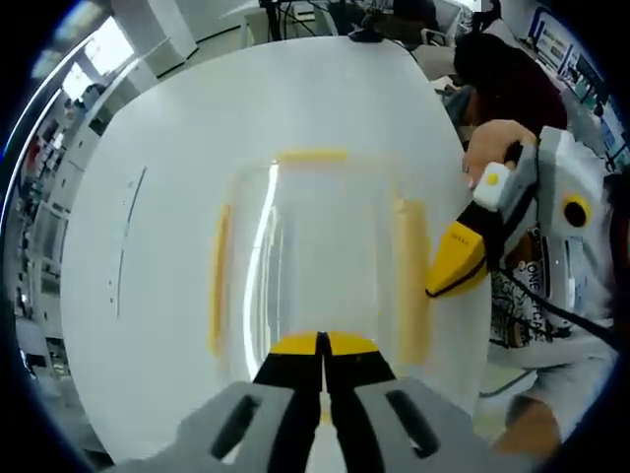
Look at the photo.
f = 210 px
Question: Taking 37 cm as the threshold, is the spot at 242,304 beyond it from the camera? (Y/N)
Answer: N

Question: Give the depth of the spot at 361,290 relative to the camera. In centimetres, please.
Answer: Maybe 20.5 cm.

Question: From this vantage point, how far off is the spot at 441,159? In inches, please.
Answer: Somewhere near 9.5 in.

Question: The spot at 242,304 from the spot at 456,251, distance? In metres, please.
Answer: Best guess: 0.208 m.

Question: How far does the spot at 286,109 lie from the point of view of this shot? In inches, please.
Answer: I'd estimate 11.2 in.

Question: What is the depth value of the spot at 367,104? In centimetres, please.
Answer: It's about 27.6 cm away.

